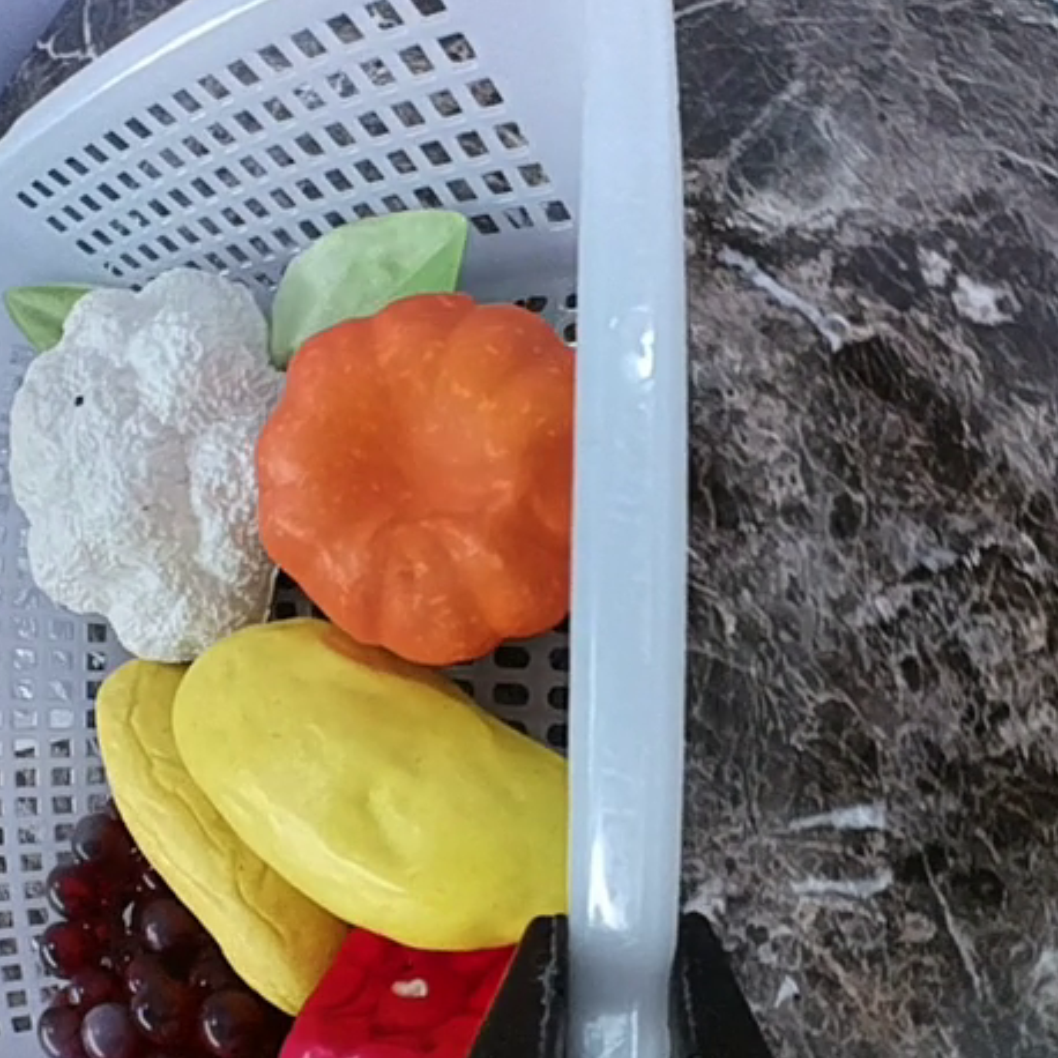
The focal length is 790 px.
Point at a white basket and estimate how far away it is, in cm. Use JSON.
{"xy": [259, 118], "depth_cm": 15.4}
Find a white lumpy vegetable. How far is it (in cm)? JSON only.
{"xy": [137, 419], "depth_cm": 17.0}
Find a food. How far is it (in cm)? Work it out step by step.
Location: (414, 451)
Edge pixels: (414, 299), (414, 659)
Apparent size = 659 - 299 = 360 px
Actual size: about 7.0 cm
Depth = focal length * actual size / apparent size = 790 * 7.0 / 360 = 15.4 cm
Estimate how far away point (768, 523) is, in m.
0.19
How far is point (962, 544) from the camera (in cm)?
17.1
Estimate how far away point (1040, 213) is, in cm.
17.0
